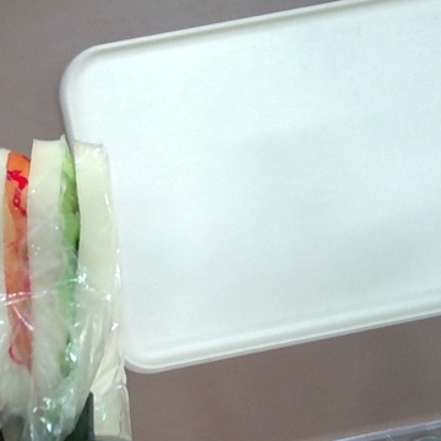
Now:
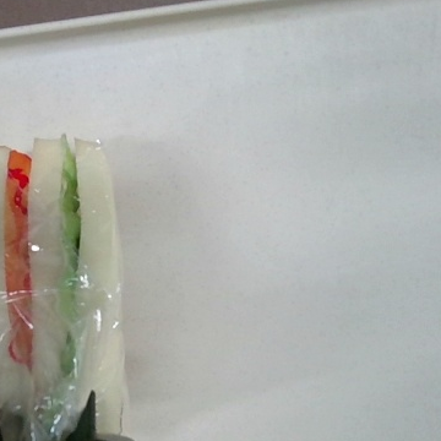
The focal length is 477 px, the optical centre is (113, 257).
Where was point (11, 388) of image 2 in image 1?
moved
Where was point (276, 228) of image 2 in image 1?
[274, 151]
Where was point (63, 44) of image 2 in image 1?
[149, 48]
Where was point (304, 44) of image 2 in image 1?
[285, 41]
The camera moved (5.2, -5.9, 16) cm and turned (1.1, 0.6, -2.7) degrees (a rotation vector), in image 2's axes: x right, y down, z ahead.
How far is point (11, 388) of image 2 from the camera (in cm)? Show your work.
Match in image 1: it moved, so can't triangulate
Depth by eye ≈ 14.1 cm
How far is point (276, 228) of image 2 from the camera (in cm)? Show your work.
Match in image 1: (274, 151)
Lens distortion: small
With the camera's turn undone = (274, 151) rotated by (-1.1, -0.6, 2.7) degrees = (272, 168)
Shift in y = 168 - 228 = -60 px
Pixels from centre = 168 - 257 = -89 px
Depth = (focal length × move down - pixels from centre × move ahead) / shift = (477 × (-5.9) - (-89) × 16) / (-60) = (-2814.3 - (-1424)) / (-60) = -1390.3 / (-60) = 23.2 cm
